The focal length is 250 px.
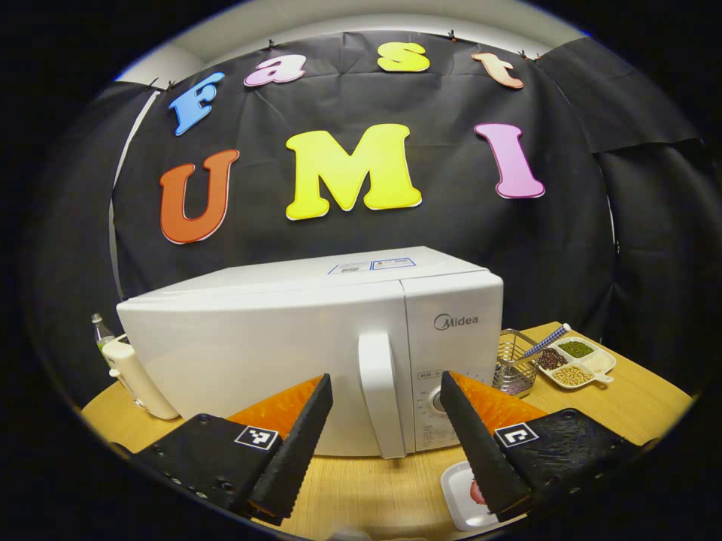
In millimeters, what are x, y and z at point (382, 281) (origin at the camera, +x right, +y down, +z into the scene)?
(15, 9, 169)

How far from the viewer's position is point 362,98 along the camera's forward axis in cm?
54.3

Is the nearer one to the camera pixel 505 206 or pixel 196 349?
pixel 196 349

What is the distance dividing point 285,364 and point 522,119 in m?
0.904

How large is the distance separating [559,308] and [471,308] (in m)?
0.649

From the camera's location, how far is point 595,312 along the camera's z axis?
18.82 inches

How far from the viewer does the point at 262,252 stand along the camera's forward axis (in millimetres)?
580

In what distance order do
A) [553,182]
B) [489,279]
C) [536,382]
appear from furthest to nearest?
[553,182] → [536,382] → [489,279]

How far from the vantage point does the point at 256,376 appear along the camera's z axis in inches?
6.53

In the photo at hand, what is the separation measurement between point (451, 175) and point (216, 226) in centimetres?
64.5

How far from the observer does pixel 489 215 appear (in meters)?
0.553

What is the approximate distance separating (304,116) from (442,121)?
1.318 ft

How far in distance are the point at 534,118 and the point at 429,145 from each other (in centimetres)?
41.3

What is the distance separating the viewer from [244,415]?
0.291ft

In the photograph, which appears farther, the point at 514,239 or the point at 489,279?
the point at 514,239

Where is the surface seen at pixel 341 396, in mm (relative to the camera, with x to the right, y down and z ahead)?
(-18, 113, 167)

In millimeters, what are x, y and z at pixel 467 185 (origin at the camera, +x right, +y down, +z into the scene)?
(275, -260, 554)

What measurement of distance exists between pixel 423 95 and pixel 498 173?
1.195 ft

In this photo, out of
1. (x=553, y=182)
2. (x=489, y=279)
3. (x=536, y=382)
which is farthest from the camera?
(x=553, y=182)

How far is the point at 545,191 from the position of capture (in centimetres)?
51.1

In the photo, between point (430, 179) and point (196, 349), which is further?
point (430, 179)

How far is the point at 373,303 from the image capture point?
0.151 m

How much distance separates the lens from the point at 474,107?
0.523m
